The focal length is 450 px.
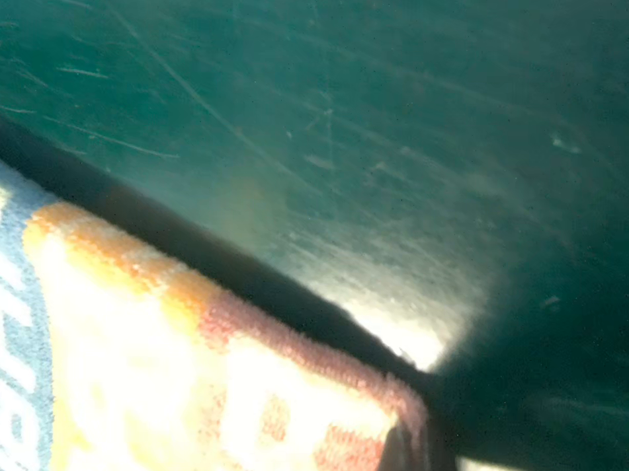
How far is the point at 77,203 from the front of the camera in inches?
5.92

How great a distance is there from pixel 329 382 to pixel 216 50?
73 mm

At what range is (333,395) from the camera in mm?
100

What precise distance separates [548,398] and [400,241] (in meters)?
0.039

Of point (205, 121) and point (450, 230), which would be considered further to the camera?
point (205, 121)

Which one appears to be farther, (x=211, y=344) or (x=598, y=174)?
(x=211, y=344)

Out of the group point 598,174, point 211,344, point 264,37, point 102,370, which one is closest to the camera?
point 598,174

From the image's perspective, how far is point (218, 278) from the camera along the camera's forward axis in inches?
4.83

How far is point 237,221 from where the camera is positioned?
0.113 meters

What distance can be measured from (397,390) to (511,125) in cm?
5.6

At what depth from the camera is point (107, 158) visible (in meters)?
0.136

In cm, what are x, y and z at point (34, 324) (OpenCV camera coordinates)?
(-8.3, 2.5, 16.0)

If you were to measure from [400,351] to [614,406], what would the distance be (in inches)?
1.63

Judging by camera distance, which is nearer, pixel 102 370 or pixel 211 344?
pixel 211 344

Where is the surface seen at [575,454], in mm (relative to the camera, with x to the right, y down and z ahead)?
(48, 38, 77)

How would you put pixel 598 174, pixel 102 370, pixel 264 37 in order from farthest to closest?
pixel 102 370 → pixel 264 37 → pixel 598 174

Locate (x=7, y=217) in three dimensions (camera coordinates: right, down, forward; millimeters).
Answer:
(-88, -6, 153)

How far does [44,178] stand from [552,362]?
15.4 centimetres

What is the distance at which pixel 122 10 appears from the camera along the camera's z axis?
11.7 cm

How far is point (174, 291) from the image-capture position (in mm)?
123

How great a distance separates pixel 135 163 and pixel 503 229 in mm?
98

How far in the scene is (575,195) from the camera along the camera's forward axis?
0.065 m

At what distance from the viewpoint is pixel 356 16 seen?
80 millimetres
